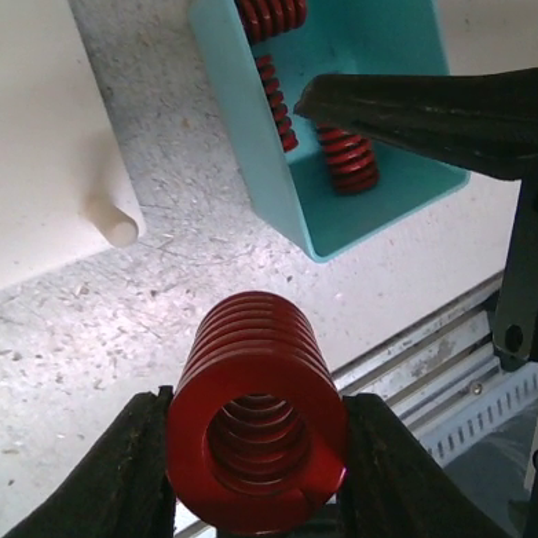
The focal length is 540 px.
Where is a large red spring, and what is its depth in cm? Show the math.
Position in the image: (257, 420)
Edge pixels: (257, 292), (257, 533)
Span in the image = 533 − 292 = 241 px
Real span ≈ 4.9 cm
Distance = focal length × real span / span in the image = 540 × 4.9 / 241 = 11.0 cm
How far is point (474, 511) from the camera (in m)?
0.055
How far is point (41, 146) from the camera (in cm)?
25.6
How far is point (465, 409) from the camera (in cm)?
43.4
